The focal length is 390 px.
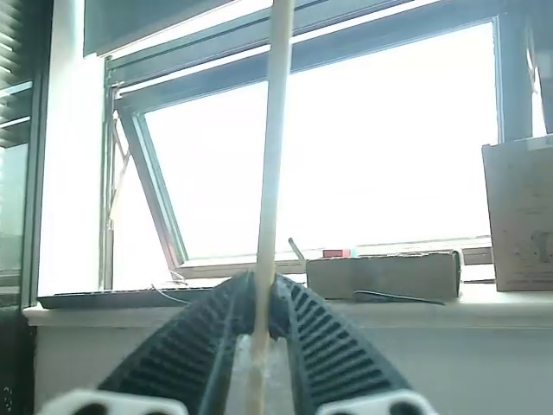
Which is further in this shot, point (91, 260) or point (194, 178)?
point (194, 178)

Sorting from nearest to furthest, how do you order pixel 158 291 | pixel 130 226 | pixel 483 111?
pixel 158 291, pixel 483 111, pixel 130 226

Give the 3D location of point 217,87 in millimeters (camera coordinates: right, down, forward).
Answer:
(-152, -263, 853)

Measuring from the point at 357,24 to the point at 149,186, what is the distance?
1.930ft

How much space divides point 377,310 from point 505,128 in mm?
381

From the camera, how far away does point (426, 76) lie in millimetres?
715

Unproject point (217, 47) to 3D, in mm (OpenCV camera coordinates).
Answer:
(-147, -339, 824)

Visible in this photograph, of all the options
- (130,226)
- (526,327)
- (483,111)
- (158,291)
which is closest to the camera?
(526,327)

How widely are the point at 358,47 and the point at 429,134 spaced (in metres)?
0.211

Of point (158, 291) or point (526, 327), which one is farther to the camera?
point (158, 291)

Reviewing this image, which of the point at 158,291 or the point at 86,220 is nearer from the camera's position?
the point at 158,291

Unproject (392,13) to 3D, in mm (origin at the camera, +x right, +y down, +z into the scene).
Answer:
(188, -346, 696)

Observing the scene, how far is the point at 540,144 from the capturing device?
1.459ft

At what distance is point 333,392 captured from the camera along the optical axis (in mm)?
80

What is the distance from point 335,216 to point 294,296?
0.719 metres

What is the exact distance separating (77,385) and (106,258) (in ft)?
0.920

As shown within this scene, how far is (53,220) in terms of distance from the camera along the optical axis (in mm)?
772

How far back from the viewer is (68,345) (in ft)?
2.217

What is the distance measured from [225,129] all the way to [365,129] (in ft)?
1.046

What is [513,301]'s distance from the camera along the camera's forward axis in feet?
1.342

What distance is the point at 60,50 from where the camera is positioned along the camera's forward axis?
824mm

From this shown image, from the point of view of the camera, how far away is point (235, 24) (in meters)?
0.794

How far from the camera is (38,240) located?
2.448 feet
